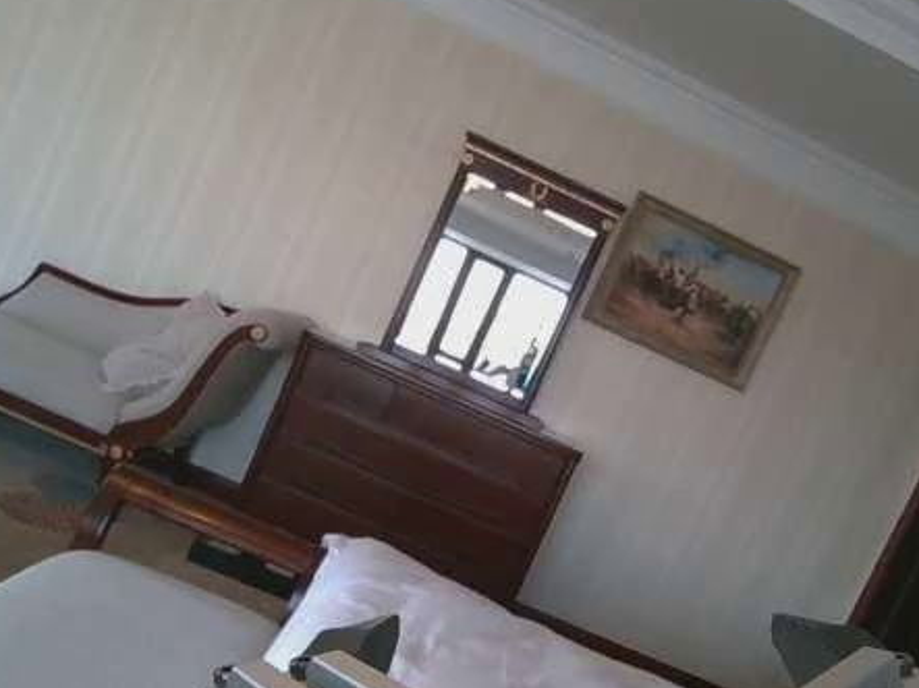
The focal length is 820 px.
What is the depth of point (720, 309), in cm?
360.6
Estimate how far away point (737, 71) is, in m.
3.160
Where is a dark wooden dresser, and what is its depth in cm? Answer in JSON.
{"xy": [376, 448], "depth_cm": 311.2}
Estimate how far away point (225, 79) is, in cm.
332.3
